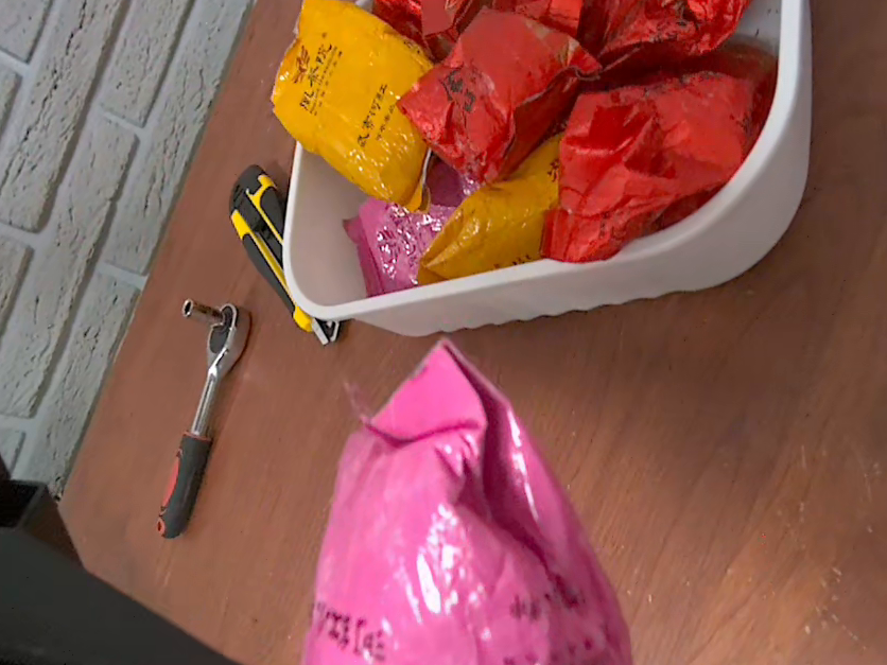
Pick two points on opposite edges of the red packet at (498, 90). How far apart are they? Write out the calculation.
Physical span ≈ 6.2 cm
Edges: (440, 155), (553, 30)
Span in pixels = √((553 − 440)² + (155 − 30)²) = 169 px
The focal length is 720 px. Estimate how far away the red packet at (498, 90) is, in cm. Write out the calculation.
Depth = focal length × physical span / span in pixels = 720 × 6.2 / 169 = 26.4 cm
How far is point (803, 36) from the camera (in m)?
0.22
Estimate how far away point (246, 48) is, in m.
0.56
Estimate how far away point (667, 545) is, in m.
0.27
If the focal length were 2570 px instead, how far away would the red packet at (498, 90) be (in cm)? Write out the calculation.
Depth = focal length × physical span / span in pixels = 2570 × 6.2 / 169 = 94.3 cm
